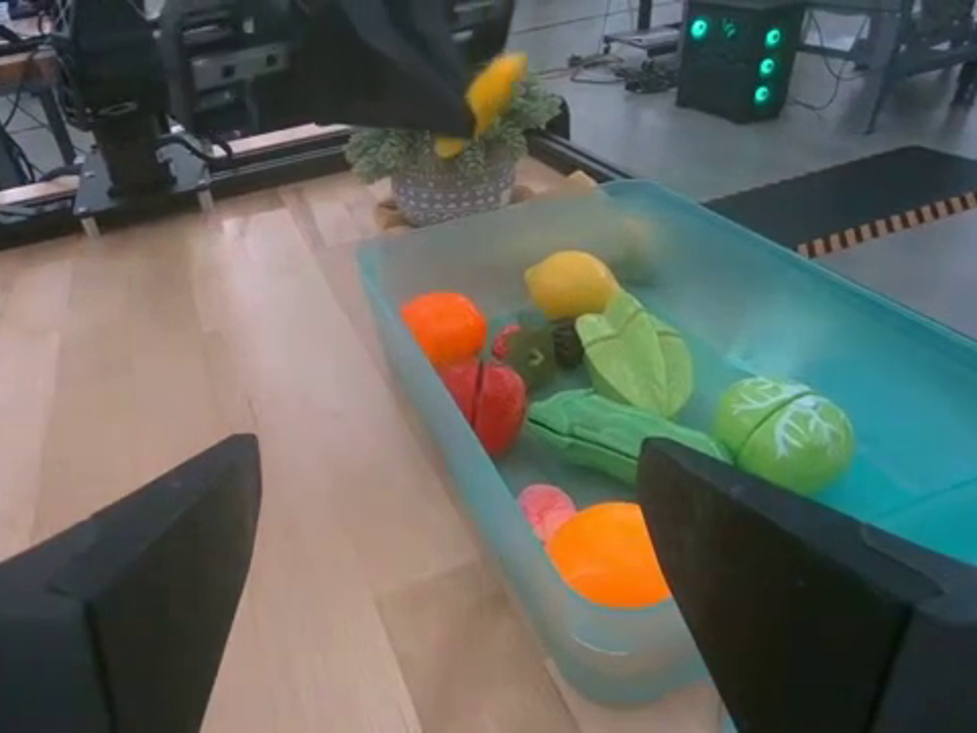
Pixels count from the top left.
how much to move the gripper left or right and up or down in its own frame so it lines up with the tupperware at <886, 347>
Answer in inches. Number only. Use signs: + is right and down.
[7.8, 1.4]
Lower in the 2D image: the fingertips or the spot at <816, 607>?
the spot at <816, 607>
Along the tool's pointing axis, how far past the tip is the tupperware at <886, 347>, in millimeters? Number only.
166
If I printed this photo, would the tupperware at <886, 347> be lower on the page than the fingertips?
no
